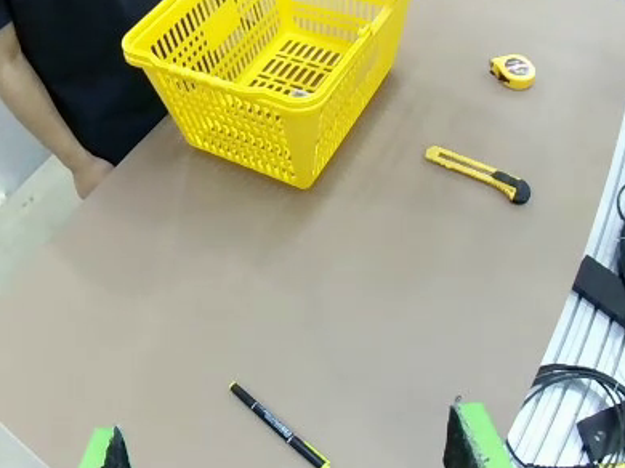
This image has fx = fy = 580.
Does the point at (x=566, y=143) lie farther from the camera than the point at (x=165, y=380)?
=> yes
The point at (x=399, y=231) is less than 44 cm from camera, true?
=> no
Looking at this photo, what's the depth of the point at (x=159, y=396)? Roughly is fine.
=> 59 cm
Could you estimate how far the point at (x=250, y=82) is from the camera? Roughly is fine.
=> 83 cm
